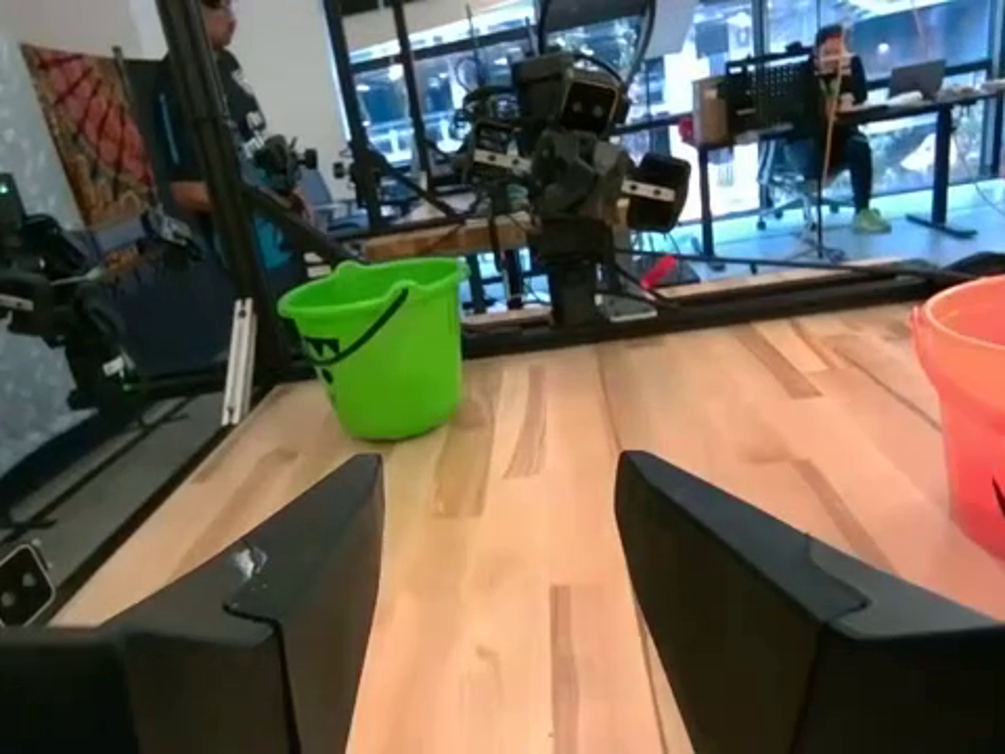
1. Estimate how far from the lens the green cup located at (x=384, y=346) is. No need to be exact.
It's 54 cm away.
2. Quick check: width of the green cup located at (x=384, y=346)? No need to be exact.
Roughly 13 cm.
